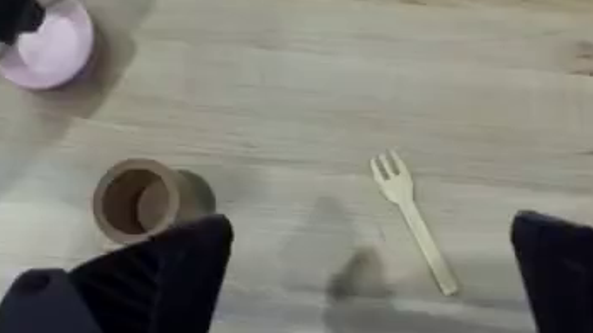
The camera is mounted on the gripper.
> Could you check if the fork at (413, 220) is closer to the camera than 180 mm? Return a boolean.
false
> What depth does the camera see the spot at (342, 7) at? I need it in mm. Roughly is fine.
482
> What's the range from the camera to the spot at (298, 179)? I need it in mm. Roughly is fine.
464
> please estimate depth for the spot at (138, 77)
I need it in mm. Roughly is fine.
496
> Which would the camera see as farther away: the spot at (135, 238) or the spot at (123, 99)?
spot at (123, 99)
> Give the depth of the spot at (112, 194) relative to the camera. I need it in mm. Roughly is fine.
428
> I want to know how far the fork at (413, 220) is from the spot at (571, 43). I need it in mm. Roughly is fine.
181
